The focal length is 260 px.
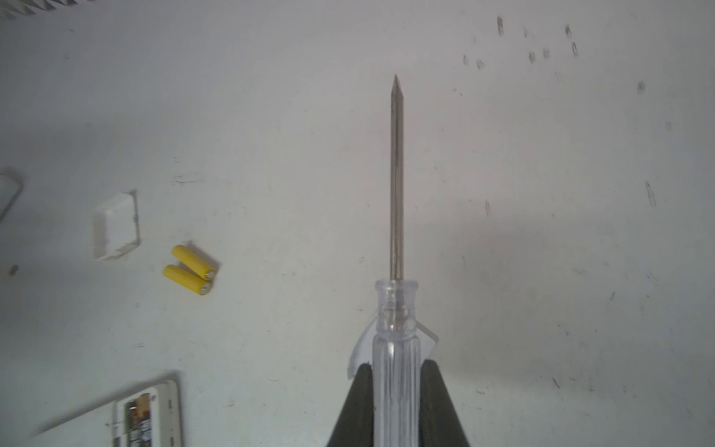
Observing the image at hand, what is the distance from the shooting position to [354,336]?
0.175m

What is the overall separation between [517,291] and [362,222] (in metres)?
0.113

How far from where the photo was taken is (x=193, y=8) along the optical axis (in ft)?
1.250

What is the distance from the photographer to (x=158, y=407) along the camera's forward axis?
0.647ft

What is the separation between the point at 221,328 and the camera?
211 millimetres

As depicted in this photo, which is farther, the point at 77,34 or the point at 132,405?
the point at 77,34

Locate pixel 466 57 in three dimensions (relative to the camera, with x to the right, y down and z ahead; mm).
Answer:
(94, -133, 217)

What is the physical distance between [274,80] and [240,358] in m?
0.245

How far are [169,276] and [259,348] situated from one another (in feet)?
0.328

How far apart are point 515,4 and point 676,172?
17.9 cm

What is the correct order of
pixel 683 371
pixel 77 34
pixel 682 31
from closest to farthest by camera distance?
pixel 683 371, pixel 682 31, pixel 77 34

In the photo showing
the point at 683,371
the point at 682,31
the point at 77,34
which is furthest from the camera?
the point at 77,34

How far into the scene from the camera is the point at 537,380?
13.4cm

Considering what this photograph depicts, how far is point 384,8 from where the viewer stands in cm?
26.8

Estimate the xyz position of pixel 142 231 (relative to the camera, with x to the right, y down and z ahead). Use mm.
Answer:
(-198, 8, 271)

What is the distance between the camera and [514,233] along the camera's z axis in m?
0.162

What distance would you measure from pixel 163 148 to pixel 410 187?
0.877ft

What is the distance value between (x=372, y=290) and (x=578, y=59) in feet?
0.748

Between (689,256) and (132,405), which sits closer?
(689,256)

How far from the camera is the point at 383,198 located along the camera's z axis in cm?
20.1

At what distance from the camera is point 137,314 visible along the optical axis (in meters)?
0.242

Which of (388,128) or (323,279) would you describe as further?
(388,128)

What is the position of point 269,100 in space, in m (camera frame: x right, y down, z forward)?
(-0.085, -0.115, 0.277)
